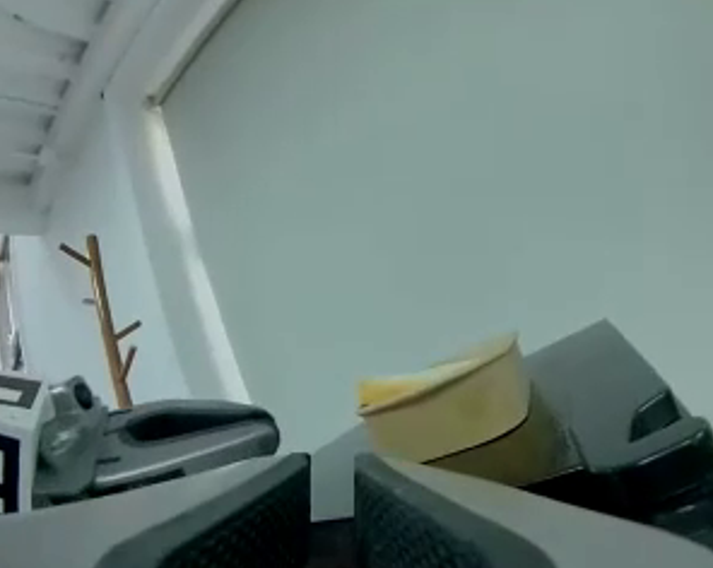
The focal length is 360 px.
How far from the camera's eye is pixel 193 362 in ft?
3.443

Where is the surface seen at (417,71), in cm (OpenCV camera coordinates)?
(15.5, -52.5, 82.1)

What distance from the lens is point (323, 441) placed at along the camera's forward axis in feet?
3.330

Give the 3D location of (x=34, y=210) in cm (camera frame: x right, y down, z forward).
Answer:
(-198.3, -46.0, 177.1)

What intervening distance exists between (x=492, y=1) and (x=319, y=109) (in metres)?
0.533

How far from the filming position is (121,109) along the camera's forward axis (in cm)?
128.8

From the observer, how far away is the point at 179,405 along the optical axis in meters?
0.212

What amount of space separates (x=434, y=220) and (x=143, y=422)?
74.1cm

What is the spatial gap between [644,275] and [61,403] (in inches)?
34.38

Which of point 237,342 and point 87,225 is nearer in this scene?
point 237,342

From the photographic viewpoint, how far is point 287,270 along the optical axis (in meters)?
1.053

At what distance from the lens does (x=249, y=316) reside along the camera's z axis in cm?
114.2

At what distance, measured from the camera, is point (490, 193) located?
30.02 inches

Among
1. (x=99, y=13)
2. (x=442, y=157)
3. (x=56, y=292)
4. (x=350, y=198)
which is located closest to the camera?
(x=442, y=157)

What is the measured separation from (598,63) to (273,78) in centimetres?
90.8

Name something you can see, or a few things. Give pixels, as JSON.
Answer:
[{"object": "container", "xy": [444, 393]}]

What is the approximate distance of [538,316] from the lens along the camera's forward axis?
28.78 inches

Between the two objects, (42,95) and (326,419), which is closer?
(326,419)
